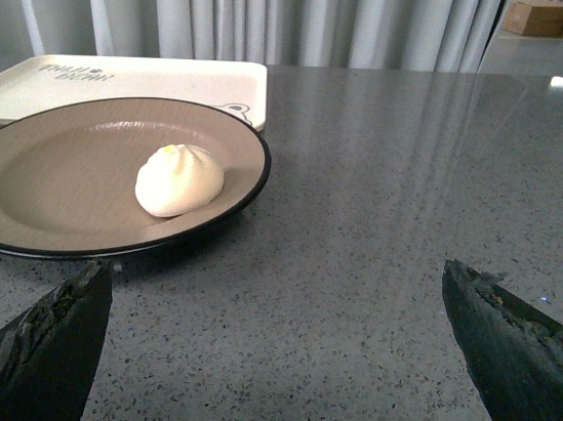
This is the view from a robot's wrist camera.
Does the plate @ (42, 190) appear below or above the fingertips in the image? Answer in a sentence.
In the image, the plate @ (42, 190) is above the fingertips.
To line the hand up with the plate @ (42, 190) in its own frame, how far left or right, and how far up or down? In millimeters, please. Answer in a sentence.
The in-plane displacement from the gripper axis to the plate @ (42, 190) amounts to 151 mm left and 87 mm down.
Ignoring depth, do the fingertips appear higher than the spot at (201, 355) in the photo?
Yes.
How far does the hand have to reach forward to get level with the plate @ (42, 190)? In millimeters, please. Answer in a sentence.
The along-axis distance from the fingertips to the plate @ (42, 190) works out to 180 mm.
